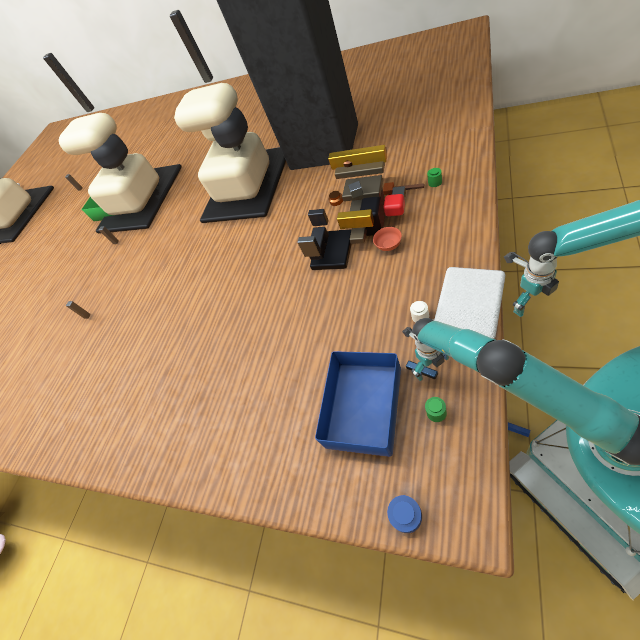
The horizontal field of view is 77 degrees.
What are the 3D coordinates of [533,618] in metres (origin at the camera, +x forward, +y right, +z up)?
(1.490, 0.800, -1.118)

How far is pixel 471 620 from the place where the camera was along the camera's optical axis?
1.54 m

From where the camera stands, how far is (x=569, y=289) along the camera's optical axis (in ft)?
7.00

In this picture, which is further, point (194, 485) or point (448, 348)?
point (194, 485)

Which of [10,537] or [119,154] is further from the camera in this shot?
[10,537]

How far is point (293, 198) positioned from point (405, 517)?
152.2 cm

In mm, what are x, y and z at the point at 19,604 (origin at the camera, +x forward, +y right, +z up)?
(2127, -1607, -1521)

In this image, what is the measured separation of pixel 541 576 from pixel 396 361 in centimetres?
110.7

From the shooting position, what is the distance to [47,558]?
2220 mm

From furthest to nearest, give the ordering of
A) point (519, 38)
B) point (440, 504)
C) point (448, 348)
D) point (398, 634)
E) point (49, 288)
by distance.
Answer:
point (519, 38)
point (49, 288)
point (398, 634)
point (440, 504)
point (448, 348)

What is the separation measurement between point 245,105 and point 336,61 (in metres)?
1.09

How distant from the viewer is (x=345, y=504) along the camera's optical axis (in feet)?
3.82

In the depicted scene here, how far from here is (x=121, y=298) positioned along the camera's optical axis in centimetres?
199.4

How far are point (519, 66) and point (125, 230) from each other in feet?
9.47

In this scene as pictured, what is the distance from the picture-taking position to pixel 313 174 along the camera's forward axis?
205.9 cm

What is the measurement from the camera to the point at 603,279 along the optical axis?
2.11 m

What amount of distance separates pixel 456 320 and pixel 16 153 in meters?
5.38

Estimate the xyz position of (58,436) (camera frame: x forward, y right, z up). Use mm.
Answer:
(1636, -1076, -479)

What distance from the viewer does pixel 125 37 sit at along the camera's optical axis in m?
3.17

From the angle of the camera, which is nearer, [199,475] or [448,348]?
[448,348]

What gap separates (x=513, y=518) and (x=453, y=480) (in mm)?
810

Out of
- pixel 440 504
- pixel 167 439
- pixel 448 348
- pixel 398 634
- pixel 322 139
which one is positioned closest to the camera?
pixel 448 348

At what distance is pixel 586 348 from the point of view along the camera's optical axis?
1.95 m
